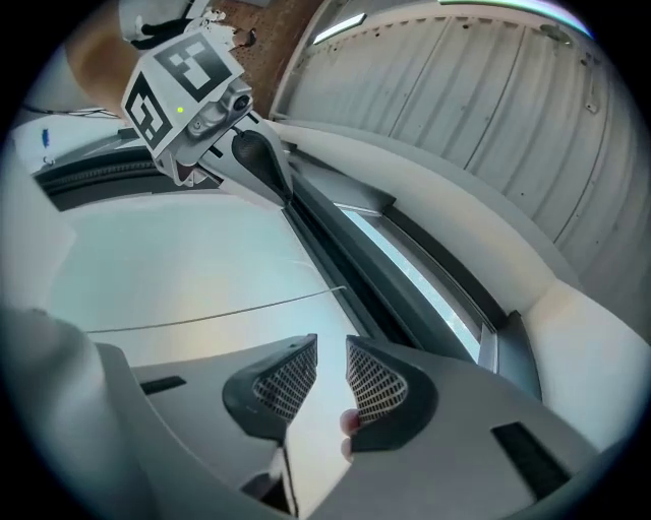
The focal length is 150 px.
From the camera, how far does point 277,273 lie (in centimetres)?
24.5

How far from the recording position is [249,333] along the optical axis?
0.162 m

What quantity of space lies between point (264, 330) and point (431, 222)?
88.9 cm

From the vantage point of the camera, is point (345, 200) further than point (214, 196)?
Yes

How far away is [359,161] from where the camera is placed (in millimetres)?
1057

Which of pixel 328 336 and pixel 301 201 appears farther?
pixel 301 201

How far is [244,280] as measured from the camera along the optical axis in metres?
0.210

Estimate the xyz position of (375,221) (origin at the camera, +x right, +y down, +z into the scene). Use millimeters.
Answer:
(280, -230, 880)

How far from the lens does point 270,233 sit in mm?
313

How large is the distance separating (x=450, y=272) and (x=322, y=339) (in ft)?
2.435

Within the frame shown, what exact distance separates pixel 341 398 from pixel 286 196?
23.4 cm

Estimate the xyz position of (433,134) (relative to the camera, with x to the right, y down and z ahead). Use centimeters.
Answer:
(75.5, -90.7, 78.8)

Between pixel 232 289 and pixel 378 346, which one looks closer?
pixel 378 346

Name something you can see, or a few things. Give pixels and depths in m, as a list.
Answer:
- bar (378, 273): 0.169 m

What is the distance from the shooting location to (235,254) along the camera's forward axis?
0.235 metres

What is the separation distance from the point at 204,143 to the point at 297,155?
1992mm

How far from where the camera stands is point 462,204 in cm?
59.0

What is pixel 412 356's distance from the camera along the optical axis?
6.5cm
